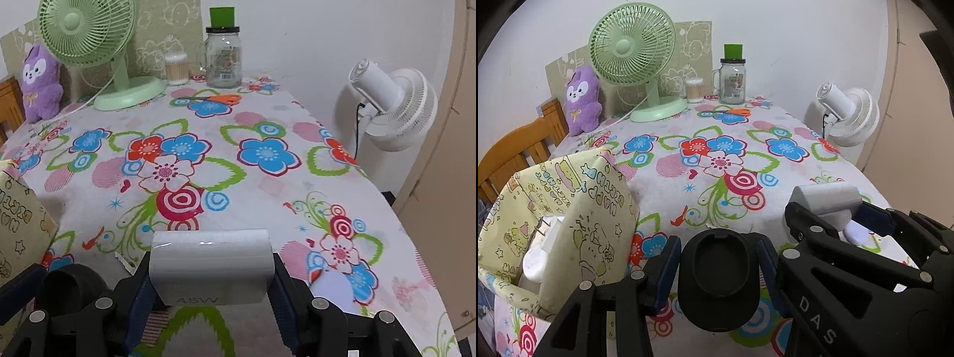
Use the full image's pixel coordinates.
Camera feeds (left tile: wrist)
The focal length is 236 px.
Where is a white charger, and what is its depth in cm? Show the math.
Position in the image: (210, 267)
Opposite edges: (149, 269), (274, 266)
Size in the image = √((274 - 149)² + (269 - 266)²) = 125 px
True size ≈ 5.5 cm
Depth = focal length · true size / size in the image = 236 · 5.5 / 125 = 10.4 cm
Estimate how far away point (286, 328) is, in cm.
7.5
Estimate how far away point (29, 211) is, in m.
0.173
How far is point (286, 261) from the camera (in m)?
0.185
